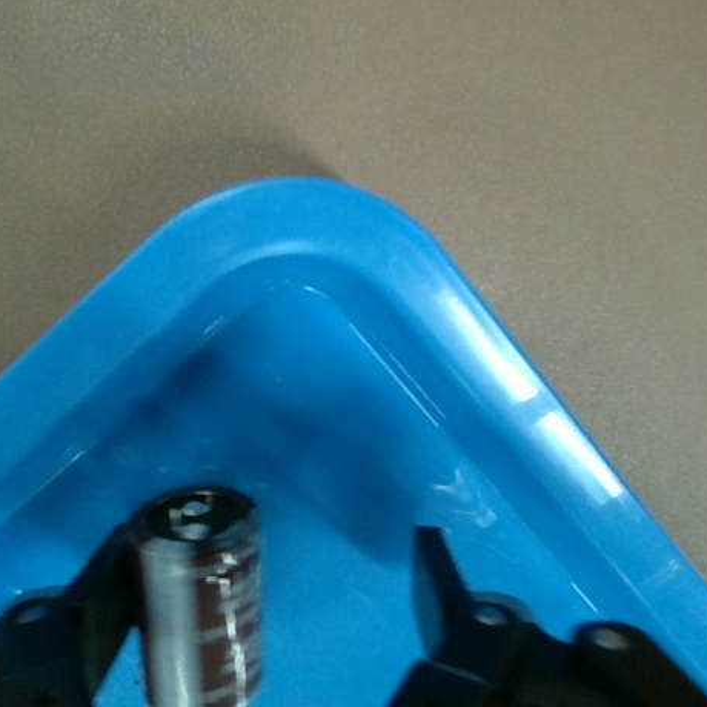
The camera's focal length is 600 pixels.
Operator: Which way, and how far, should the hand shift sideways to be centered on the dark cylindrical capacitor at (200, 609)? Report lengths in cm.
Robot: left by 1.4 cm
